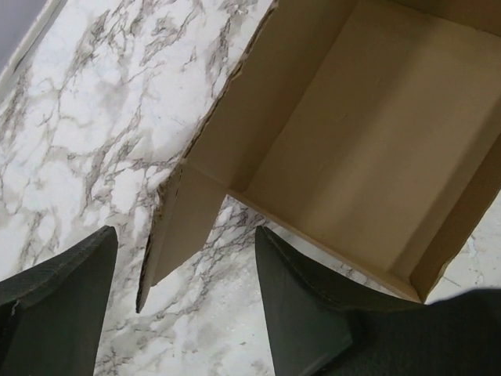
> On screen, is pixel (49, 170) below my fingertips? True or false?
False.
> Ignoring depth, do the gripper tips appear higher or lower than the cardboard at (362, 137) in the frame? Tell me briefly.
In the frame, the gripper tips appear lower than the cardboard at (362, 137).
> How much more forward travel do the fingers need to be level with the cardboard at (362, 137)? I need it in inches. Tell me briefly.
Along the tool axis, the cardboard at (362, 137) sits beyond the tool tip by 6.9 in.
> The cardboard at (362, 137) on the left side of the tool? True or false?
false
